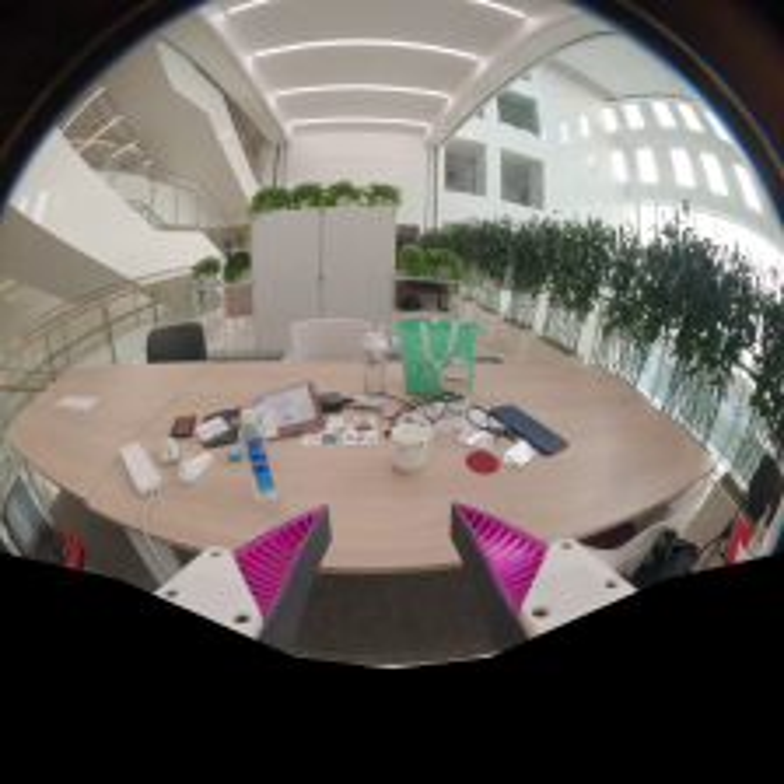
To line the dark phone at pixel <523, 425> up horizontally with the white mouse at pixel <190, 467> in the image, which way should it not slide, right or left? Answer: right
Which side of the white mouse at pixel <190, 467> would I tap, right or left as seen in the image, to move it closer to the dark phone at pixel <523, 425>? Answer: left
